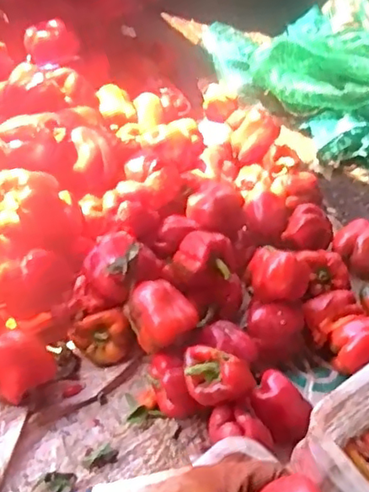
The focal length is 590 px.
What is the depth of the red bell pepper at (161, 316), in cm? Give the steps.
Endpoints: (145, 281), (174, 344)
Real span ≈ 10.8 cm
Apparent span = sqrt((174 - 145)^2 + (344 - 281)^2) = 69 px
Depth = focal length * real span / apparent span = 590 * 10.8 / 69 = 92.3 cm
